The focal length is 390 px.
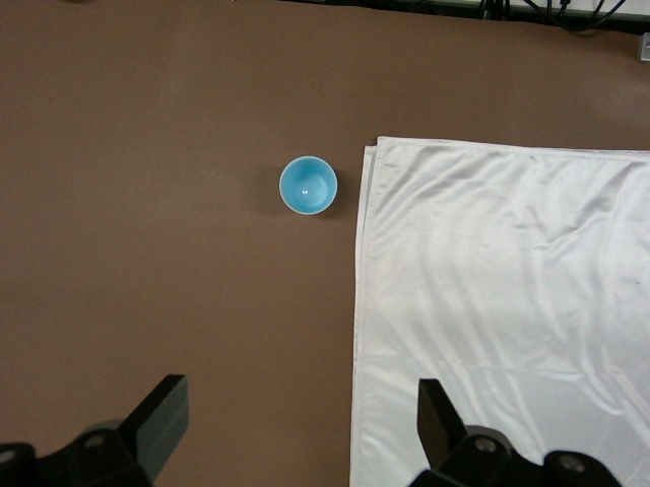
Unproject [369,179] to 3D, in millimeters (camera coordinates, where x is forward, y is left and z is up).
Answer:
(603, -63, 105)

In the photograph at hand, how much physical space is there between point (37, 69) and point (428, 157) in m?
0.61

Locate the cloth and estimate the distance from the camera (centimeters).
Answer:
(508, 303), 61.2 centimeters

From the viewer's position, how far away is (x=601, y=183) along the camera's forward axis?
0.60m

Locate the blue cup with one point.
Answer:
[307, 186]

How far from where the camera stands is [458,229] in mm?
606

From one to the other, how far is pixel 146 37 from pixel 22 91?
0.679 ft

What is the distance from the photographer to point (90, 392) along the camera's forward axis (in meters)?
0.62

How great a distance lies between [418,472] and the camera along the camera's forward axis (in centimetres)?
62.5

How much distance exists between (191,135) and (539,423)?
2.330 feet

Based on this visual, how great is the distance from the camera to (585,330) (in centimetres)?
61.4

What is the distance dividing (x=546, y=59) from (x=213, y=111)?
1.691ft

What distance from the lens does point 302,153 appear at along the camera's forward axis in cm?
60.4

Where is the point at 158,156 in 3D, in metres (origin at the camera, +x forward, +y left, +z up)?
(0.603, 0.260, 0.140)

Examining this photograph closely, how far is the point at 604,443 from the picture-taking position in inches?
24.53

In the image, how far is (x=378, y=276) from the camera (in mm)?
610
